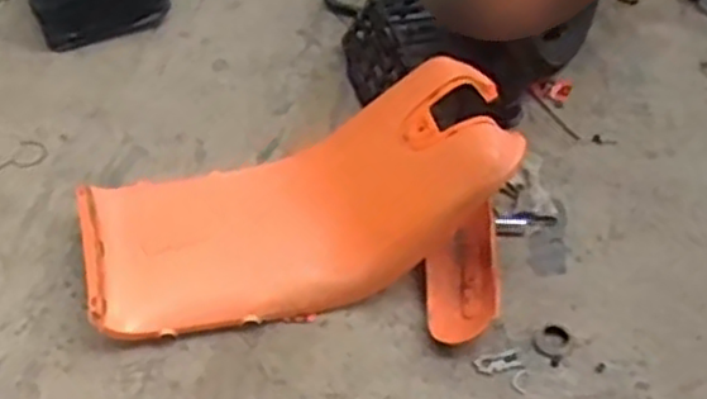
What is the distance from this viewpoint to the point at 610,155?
5.000 feet

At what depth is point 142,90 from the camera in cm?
159.5

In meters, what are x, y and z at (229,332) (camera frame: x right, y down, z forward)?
(-0.182, 0.195, 1.244)

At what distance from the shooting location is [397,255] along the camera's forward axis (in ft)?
4.297

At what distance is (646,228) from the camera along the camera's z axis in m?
1.409

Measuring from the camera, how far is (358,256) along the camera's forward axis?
1.309m

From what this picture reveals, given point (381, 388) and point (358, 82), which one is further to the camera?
point (358, 82)

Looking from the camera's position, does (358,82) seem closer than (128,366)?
No

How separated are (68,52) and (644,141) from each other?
1.075 m

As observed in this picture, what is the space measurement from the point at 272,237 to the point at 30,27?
0.773m

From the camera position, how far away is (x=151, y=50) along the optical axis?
66.80 inches

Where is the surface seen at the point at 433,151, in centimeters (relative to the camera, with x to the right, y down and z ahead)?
(11.0, -6.5, 124.9)

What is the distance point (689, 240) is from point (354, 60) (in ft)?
2.167

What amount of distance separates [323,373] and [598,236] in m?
0.497

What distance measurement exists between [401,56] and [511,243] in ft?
1.224

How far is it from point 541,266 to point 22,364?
793 mm

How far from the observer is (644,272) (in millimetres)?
1356

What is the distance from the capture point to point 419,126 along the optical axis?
1.260m

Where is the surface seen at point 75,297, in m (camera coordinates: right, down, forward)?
(-0.428, 0.150, 1.290)

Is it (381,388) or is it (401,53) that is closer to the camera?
(381,388)

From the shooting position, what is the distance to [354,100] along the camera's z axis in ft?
5.318
